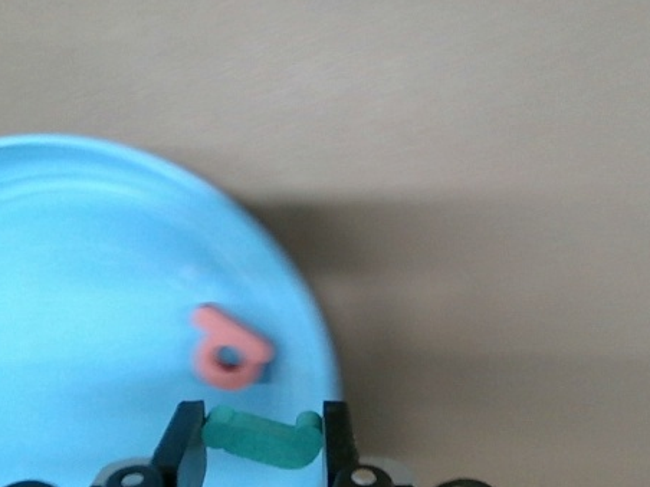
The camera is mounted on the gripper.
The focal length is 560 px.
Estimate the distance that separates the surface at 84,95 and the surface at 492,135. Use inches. roughly 6.0 inches
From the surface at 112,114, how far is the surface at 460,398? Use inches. roughly 6.9 inches
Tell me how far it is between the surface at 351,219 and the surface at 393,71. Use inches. roughly 2.2 inches
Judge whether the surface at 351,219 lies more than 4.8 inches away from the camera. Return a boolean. true
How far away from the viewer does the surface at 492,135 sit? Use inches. roughly 8.3 inches
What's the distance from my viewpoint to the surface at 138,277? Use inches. roughly 8.1 inches
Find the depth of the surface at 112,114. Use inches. roughly 8.0 inches
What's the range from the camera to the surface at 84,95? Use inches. roughly 7.9 inches
